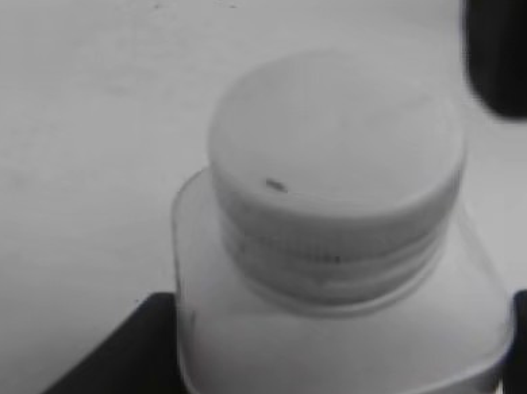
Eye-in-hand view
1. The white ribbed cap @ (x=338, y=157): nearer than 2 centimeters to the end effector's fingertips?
No.
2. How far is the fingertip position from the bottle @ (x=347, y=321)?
2.2 centimeters.
